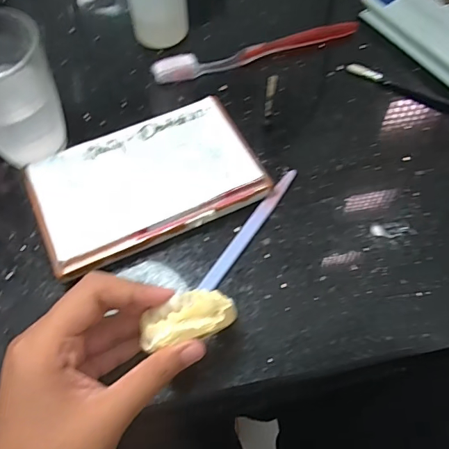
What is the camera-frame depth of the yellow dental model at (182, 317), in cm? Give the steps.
Edge pixels: (140, 330), (235, 304)
True size across the view ≈ 5.3 cm
Size in the image = √((235 − 140)² + (330 − 304)²) = 98 px
Focal length ≈ 440 px
Distance = focal length × true size / size in the image = 440 × 5.3 / 98 = 23.8 cm
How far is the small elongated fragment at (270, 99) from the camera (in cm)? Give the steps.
Edge pixels: (273, 74), (266, 124)
True size across the view ≈ 3.8 cm
Size in the image = √((273 − 266)² + (124 − 74)²) = 50 px
Distance = focal length × true size / size in the image = 440 × 3.8 / 50 = 33.4 cm
